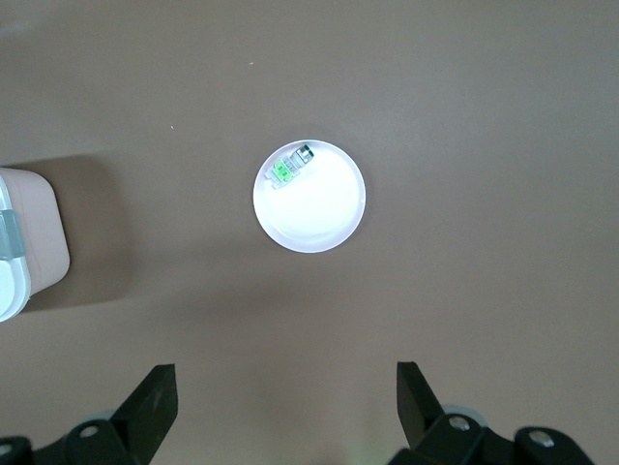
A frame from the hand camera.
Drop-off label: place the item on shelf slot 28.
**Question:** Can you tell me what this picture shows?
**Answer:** A small clear object with a green patch rests on a round white dish on a plain greyish-brown surface, with a pale container at the left edge and black gripper fingers at the bottom.

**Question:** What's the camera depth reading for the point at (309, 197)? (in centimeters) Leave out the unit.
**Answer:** 63.1

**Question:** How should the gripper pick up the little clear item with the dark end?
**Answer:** Close the jaws gently across its narrow sides and lift it straight up.

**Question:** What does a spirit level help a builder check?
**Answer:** It shows whether a surface is perfectly horizontal or vertical.

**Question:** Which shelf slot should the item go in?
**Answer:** It should go in shelf slot 28.

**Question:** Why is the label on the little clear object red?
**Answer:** It's actually green.

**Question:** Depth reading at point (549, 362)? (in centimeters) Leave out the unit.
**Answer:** 66.5

